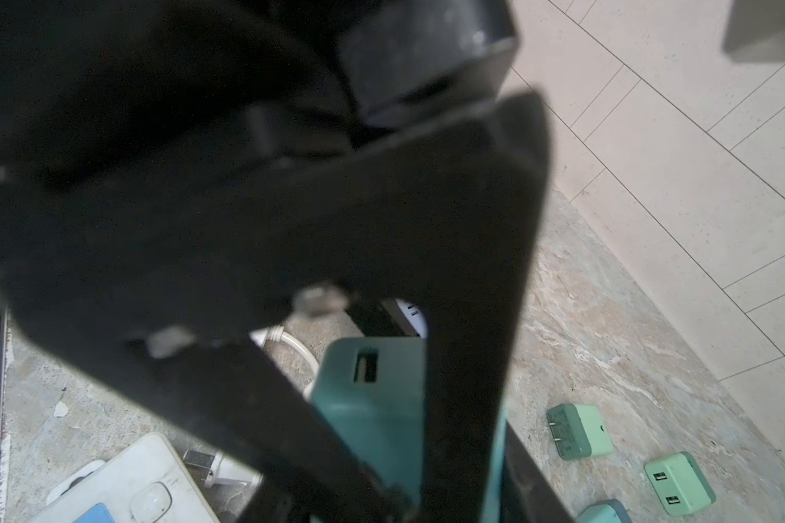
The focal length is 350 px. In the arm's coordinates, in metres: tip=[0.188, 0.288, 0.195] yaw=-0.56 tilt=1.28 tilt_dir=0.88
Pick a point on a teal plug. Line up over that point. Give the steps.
Teal plug: at (675, 476)
Going straight down, the gripper lands: below the image
Error right in the image ≈ 0.357 m
Error up in the image ≈ 0.050 m
Image right, in the arm's axes = (cos(yaw), sin(yaw)) = (cos(-0.56), sin(-0.56)) = (0.847, -0.531)
Image up, in the arm's axes = (-sin(yaw), cos(yaw)) = (0.531, 0.847)
Move = error right × image right + error up × image up = 0.357 × (0.847, -0.531) + 0.050 × (0.531, 0.847) = (0.329, -0.147) m
Target = tip + move = (0.188, 0.288) + (0.329, -0.147) = (0.517, 0.141) m
Distance to move = √(0.329² + (-0.147)²) = 0.360 m
Lined up before moving (within 0.02 m)? 0.360 ≥ 0.02, so no
